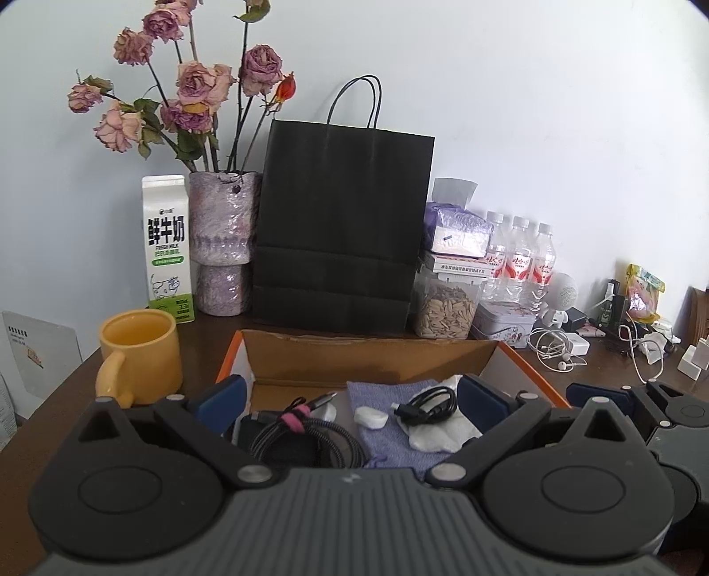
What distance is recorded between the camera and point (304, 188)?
0.478 meters

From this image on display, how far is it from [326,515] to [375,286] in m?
0.480

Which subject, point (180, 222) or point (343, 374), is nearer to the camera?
point (343, 374)

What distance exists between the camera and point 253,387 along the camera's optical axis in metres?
0.363

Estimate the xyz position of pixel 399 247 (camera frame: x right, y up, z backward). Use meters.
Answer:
(0.072, 0.074, -0.501)

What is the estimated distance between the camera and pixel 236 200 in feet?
1.534

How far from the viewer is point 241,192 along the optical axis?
0.469 metres

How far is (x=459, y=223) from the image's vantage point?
0.471 m

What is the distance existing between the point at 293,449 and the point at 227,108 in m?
0.559

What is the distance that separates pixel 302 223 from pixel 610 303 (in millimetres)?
740

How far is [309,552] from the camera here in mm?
38

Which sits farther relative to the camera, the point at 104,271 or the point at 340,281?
the point at 104,271

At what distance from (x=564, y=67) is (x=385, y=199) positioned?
0.553 metres

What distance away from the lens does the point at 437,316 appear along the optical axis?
0.536 m

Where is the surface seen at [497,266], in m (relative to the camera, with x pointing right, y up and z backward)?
(0.276, 0.055, -0.585)

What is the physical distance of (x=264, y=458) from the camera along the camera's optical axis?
0.231 meters

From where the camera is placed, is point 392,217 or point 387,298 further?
point 387,298

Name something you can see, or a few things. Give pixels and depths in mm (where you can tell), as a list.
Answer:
- small black cable coil (430,403)
- black paper bag (341,231): 498 mm
- seed jar (446,306): 530 mm
- yellow mug (138,355): 277 mm
- milk carton (167,248): 436 mm
- tin (505,324): 529 mm
